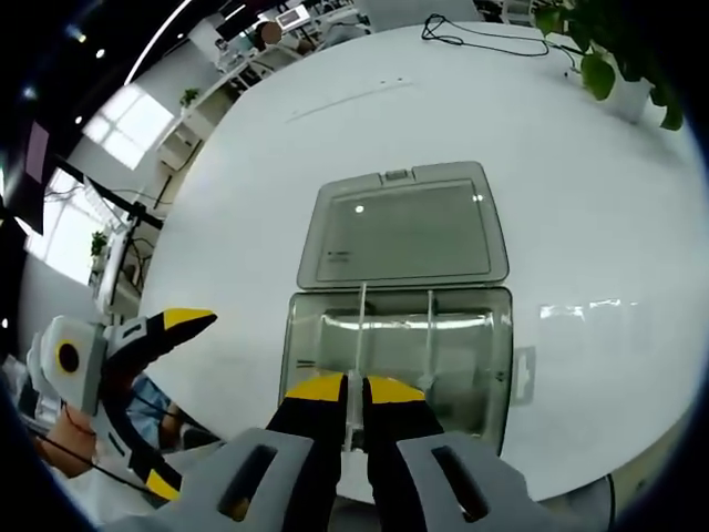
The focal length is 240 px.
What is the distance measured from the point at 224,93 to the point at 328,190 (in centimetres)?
430.8

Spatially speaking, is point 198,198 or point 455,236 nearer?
point 455,236

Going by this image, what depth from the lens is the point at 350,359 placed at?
19.4 cm

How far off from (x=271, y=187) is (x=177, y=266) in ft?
0.923

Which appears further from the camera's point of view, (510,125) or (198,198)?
(198,198)

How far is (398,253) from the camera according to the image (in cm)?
18.5

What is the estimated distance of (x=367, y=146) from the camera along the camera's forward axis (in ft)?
0.918

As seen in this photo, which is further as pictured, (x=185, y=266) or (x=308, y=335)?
(x=185, y=266)

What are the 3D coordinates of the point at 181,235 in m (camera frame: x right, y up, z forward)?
(-0.411, 0.084, 0.438)

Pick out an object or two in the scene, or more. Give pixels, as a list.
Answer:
- smoky translucent plastic box [495,366]
- white bench [598,200]

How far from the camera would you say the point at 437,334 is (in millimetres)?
174

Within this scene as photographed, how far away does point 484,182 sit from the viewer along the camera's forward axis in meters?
0.167

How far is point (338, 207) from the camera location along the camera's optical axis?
22.6 cm

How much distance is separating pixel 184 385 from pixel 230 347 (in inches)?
6.07

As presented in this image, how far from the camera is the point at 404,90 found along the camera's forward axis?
30.4cm

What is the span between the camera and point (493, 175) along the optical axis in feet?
0.650

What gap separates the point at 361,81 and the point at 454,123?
0.267 metres

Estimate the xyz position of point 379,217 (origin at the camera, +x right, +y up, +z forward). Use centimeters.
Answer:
(2.2, 4.8, 20.6)
